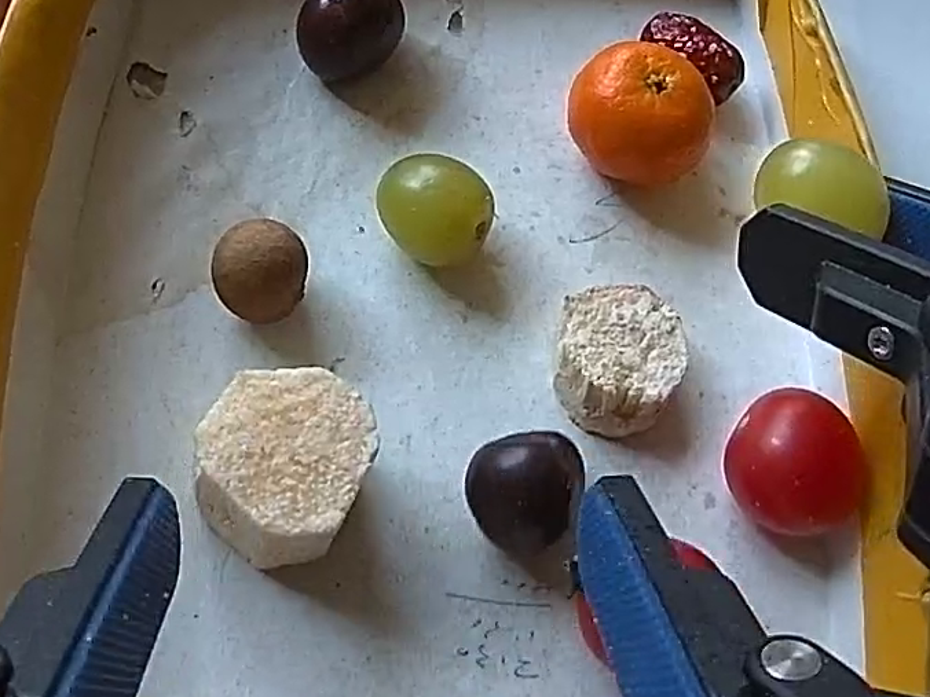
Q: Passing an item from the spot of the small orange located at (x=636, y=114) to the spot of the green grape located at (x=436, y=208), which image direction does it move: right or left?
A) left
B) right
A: A
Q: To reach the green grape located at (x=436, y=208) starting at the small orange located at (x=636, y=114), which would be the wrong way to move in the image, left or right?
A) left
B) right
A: B
